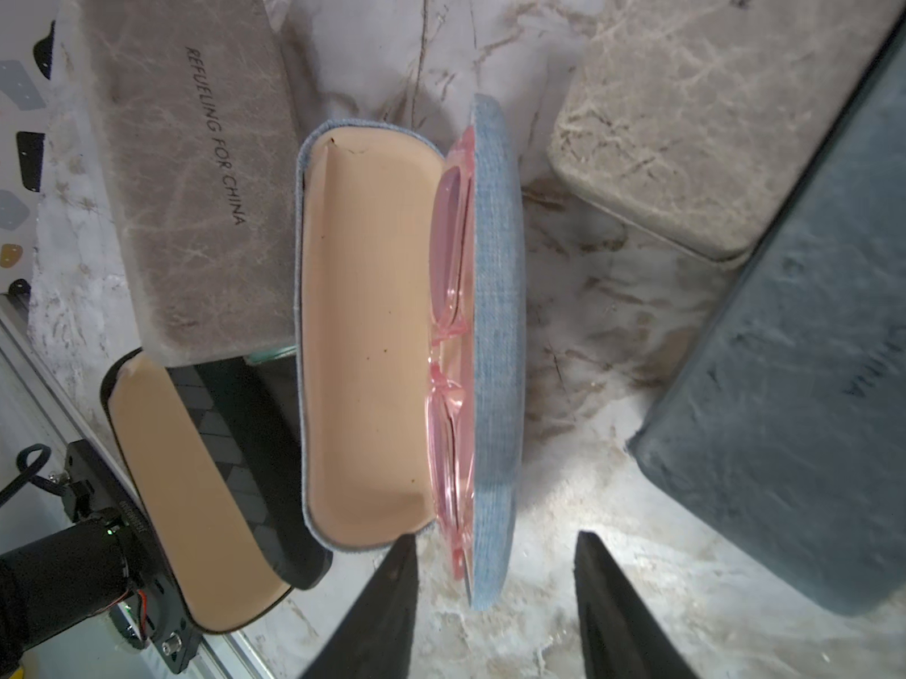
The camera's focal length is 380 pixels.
Q1. Estimate the sideways and vertical offset of the light blue case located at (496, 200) from the gripper's line of sight.
A1. 0.1 centimeters left, 7.2 centimeters up.

Q2. Along the tool's pointing axis, how far past the tip is the light blue case?
A2. 4.7 centimeters.

